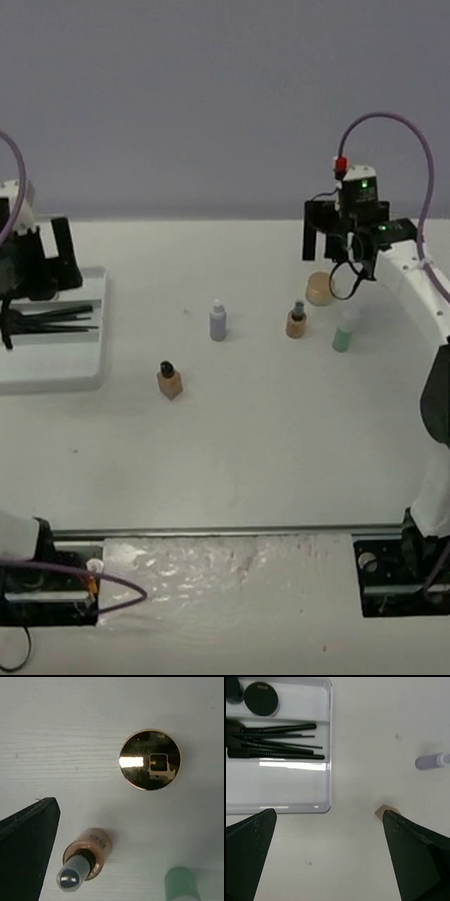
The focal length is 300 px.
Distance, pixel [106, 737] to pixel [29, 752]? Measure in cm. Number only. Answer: 8.2
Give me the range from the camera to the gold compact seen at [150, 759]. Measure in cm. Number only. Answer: 26.6
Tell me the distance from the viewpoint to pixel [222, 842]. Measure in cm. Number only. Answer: 30.8
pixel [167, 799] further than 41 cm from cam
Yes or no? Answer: No.
